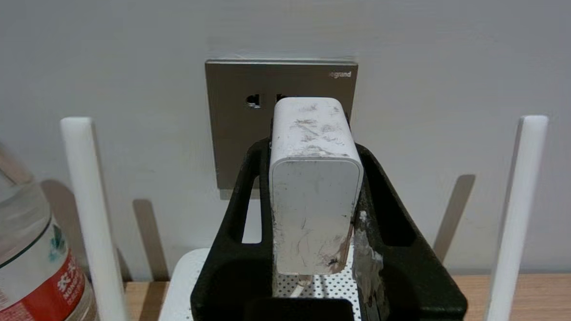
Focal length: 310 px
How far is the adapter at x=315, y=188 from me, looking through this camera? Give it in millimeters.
99 millimeters
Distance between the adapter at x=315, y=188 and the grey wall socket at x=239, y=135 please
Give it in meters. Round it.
0.11 meters
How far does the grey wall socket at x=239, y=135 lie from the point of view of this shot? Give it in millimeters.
203 millimeters
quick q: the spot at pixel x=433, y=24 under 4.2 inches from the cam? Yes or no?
no
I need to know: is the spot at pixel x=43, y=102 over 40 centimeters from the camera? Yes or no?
no
